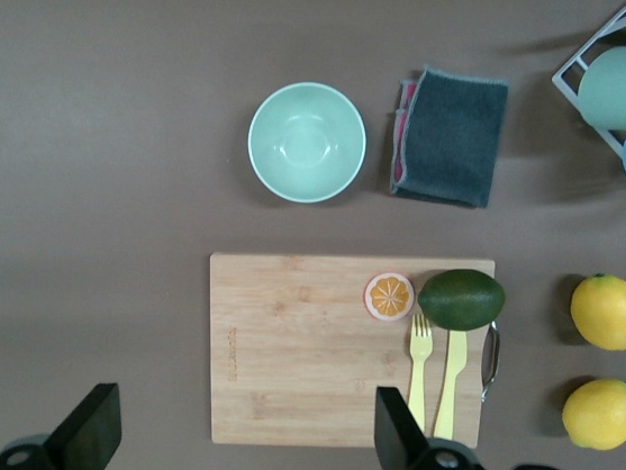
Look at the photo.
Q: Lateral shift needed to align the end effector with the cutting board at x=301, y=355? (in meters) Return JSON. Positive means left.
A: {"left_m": -0.039}
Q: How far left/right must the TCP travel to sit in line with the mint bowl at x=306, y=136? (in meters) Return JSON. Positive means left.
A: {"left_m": -0.042}
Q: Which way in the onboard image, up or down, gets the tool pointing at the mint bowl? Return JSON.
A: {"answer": "up"}
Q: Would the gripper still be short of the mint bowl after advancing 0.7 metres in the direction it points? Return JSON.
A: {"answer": false}
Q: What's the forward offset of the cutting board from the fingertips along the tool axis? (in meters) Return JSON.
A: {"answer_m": 0.343}
